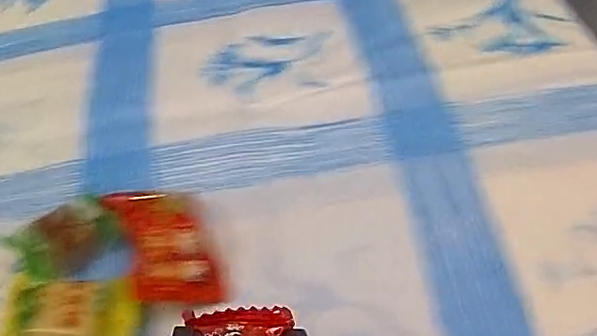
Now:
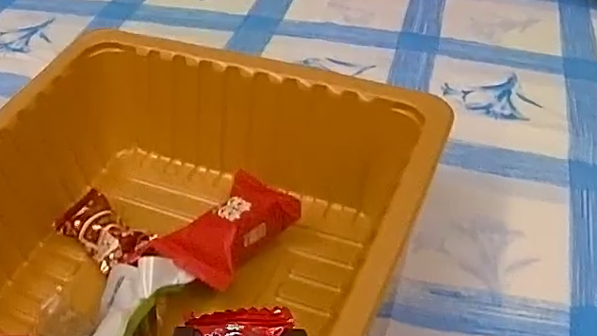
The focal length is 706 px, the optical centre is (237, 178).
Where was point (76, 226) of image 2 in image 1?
out of view
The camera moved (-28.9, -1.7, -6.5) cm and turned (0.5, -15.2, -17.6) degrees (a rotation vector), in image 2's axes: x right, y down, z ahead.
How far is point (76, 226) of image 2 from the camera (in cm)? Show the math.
Same point in image 1: out of view, so can't triangulate
Estimated depth ≈ 35.5 cm
